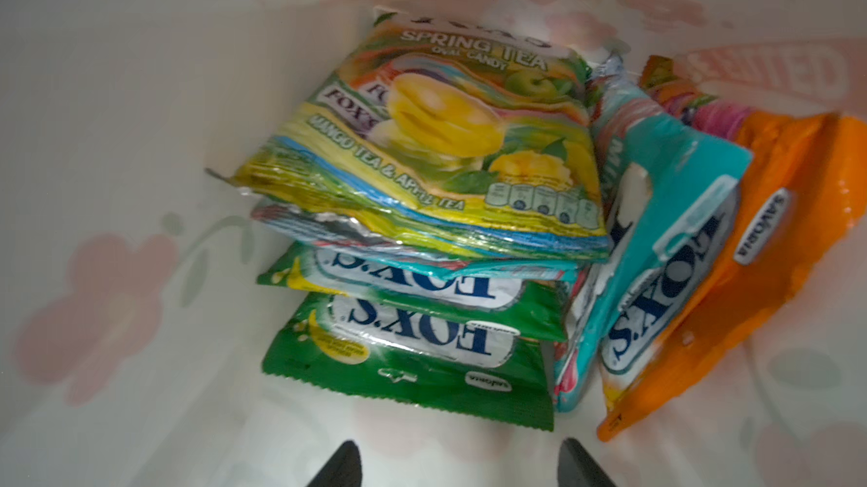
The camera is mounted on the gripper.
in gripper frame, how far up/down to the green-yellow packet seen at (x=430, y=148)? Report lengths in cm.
6.9 cm up
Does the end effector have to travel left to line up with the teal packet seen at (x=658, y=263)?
no
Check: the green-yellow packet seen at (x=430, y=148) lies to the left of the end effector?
yes
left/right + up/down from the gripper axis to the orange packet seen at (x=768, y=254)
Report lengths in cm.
9.3 cm right / 4.8 cm up
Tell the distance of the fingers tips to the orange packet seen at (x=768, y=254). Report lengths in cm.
10.8 cm
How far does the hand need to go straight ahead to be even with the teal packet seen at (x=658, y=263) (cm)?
3.8 cm
